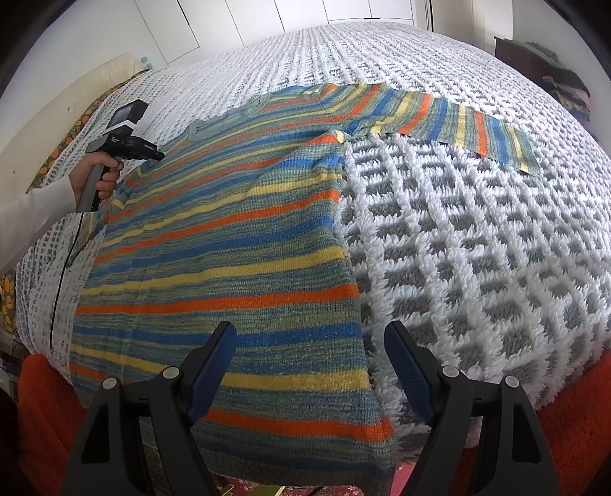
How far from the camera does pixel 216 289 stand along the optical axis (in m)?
0.16

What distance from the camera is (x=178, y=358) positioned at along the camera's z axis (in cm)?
13.5

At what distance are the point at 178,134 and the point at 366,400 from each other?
1.771 ft

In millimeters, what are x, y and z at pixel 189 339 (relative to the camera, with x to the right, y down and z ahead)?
(-82, 54, 141)

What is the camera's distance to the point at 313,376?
107mm

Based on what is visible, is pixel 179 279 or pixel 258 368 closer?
pixel 258 368

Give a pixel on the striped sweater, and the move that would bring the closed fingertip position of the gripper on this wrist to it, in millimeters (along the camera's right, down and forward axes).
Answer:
(228,244), offset (-64, -50, 47)

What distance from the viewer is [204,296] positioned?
156 mm

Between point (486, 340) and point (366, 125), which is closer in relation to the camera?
point (486, 340)

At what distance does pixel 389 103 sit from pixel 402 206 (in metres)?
0.18

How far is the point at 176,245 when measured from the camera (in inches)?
7.67

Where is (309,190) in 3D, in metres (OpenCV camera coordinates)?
(0.000, -0.057, 0.184)

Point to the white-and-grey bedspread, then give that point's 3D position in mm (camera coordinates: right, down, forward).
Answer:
(478, 236), at (118, -18, 133)

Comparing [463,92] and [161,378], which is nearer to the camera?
[161,378]

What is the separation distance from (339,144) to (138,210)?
0.916 feet

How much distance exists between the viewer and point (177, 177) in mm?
270

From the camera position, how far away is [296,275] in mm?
147

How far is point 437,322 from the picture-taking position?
11.0cm

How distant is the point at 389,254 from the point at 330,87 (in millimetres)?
305
